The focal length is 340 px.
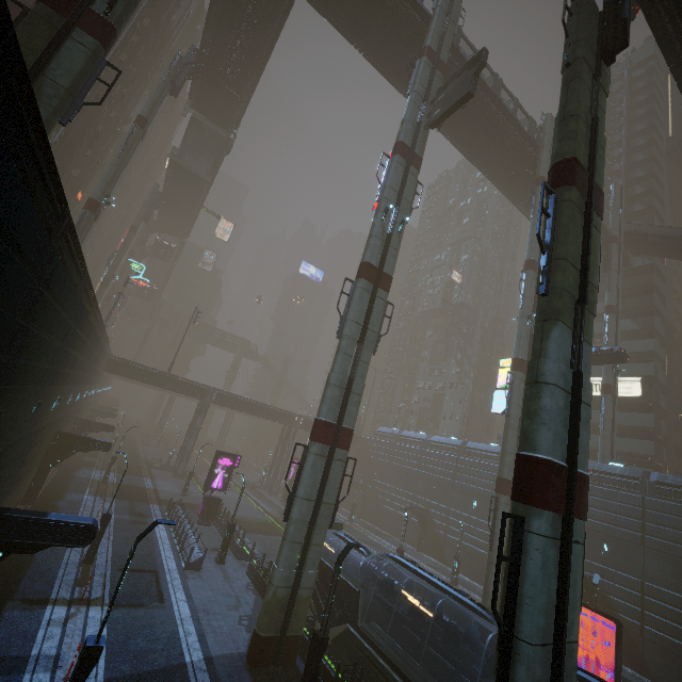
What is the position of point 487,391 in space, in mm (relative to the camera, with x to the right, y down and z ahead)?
(28413, 9815, 66125)

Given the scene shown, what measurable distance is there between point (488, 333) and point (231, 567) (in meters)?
63.5

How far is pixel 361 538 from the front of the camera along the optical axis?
1565 inches

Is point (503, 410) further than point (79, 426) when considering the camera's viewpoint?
No

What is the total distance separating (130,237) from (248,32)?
3240 cm

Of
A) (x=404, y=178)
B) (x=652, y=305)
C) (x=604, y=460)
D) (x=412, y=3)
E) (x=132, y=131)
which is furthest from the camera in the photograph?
(x=652, y=305)

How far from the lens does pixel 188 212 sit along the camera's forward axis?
5628cm

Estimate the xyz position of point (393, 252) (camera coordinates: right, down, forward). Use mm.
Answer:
(3147, -5308, 20344)

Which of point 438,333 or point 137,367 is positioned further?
point 438,333

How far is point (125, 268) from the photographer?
58.3 metres

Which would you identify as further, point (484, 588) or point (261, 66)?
point (261, 66)

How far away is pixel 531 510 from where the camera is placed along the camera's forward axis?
759 cm

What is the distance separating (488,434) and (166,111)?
292 feet

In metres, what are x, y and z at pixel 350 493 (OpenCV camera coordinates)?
(1.49, 25.10, 55.97)

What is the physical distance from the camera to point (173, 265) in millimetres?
73000

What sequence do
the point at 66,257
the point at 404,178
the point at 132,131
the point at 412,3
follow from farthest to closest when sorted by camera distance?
the point at 132,131 → the point at 412,3 → the point at 404,178 → the point at 66,257

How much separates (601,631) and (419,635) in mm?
24458

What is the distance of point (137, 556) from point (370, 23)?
41644 mm

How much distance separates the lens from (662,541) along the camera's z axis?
25.4m

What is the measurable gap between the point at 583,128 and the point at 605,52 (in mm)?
3333

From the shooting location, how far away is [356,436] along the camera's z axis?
58.0 meters

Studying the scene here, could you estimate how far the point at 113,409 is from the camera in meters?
60.7

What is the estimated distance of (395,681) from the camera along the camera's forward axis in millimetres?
12859
